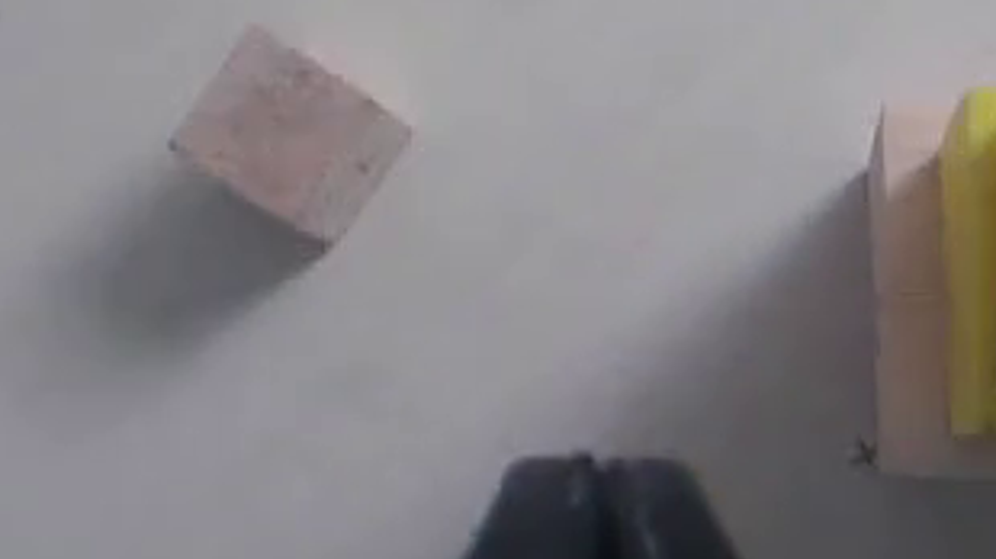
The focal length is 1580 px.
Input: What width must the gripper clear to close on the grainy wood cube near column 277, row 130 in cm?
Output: 5.1 cm
